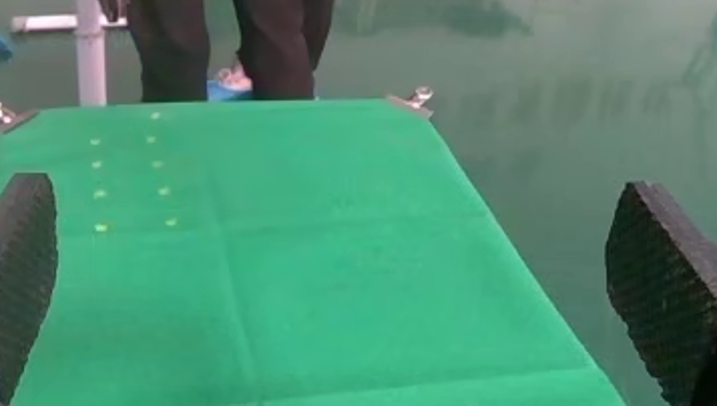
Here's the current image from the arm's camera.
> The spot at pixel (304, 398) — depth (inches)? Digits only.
30.3
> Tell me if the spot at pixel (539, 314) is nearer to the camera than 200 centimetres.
Yes.
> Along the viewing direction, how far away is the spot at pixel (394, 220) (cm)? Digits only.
97.4
